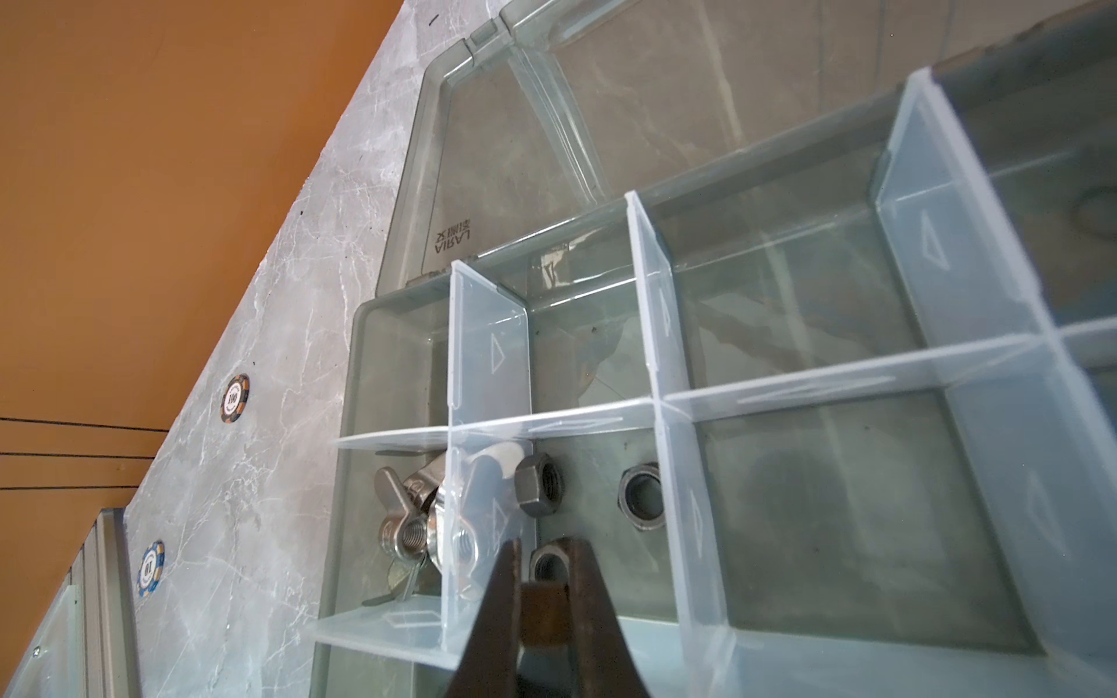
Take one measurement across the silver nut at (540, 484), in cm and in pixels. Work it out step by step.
Actual size: about 2.1 cm
Edge pixels: (515, 491), (561, 479)
Size in the image = sqrt((561 - 515)^2 + (491 - 479)^2) = 48 px
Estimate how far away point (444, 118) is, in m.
0.286
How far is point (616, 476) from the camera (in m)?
0.159
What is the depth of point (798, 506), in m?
0.127
